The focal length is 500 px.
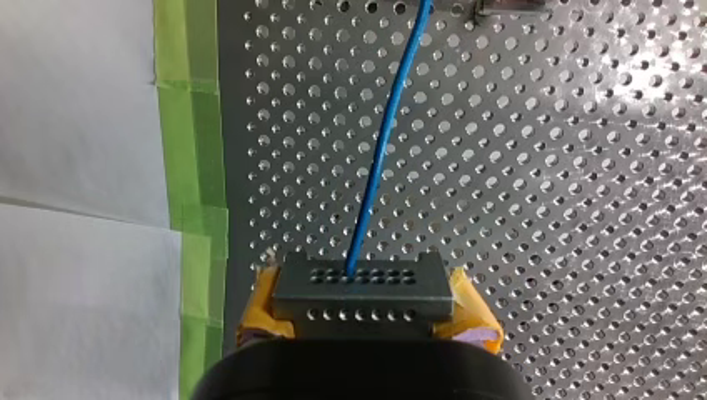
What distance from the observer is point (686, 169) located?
365mm

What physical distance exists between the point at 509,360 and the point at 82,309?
1.301 ft

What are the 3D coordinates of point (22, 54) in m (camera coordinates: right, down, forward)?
(-0.268, -0.129, 0.404)

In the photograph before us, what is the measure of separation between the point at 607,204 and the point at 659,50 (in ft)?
0.37

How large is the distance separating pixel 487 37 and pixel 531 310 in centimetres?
21.8

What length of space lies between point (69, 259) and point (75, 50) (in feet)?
0.61

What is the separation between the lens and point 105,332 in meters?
0.49

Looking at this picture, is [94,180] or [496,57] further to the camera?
[94,180]

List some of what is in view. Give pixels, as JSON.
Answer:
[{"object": "grey connector", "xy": [362, 277]}, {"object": "small metal fitting", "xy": [507, 9]}, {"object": "blue cable", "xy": [381, 150]}]

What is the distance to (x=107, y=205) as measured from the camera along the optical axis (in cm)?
43.6

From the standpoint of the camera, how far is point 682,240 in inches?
15.00

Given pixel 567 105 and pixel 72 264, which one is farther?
pixel 72 264

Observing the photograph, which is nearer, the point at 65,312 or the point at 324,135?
the point at 324,135

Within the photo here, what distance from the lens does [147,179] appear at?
422 mm

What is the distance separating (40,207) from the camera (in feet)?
1.47

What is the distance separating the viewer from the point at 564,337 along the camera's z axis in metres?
0.42

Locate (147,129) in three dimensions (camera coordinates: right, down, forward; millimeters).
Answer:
(-168, -69, 408)

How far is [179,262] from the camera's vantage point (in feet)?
1.45
